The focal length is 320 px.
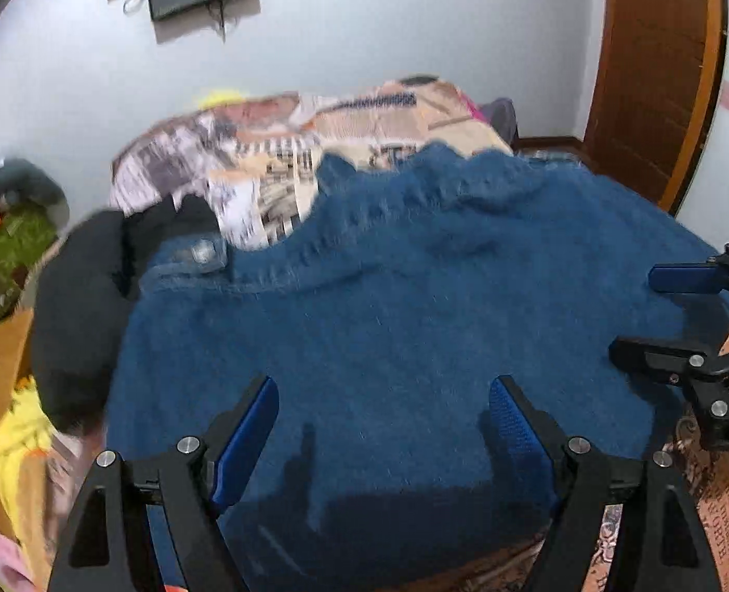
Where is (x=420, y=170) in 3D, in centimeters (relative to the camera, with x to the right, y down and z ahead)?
(3.7, -8.7, 20.6)

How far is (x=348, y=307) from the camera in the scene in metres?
0.186

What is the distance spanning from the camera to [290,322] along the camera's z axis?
0.601 feet

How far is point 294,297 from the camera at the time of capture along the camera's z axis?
192 millimetres

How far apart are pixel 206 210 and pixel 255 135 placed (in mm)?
260

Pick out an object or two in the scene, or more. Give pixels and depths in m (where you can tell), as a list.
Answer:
- black garment (87, 305)
- large blue denim garment (383, 315): 0.186 m
- patterned bedspread (290, 133): 0.505 m
- wooden door (648, 76)

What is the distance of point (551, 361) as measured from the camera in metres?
0.151

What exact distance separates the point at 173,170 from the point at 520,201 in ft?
1.551

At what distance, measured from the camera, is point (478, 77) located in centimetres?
124.4

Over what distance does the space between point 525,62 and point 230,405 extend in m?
1.916

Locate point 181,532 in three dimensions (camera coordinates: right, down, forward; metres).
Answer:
(-0.038, 0.047, 0.043)

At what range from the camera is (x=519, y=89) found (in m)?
1.333

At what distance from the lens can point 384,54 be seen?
1071 millimetres

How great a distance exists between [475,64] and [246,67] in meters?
1.051

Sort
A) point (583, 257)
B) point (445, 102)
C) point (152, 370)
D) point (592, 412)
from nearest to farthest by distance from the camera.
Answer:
point (592, 412) → point (152, 370) → point (583, 257) → point (445, 102)

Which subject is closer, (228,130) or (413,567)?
(413,567)

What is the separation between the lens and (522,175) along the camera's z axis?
210mm

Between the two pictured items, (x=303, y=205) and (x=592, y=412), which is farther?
(x=303, y=205)
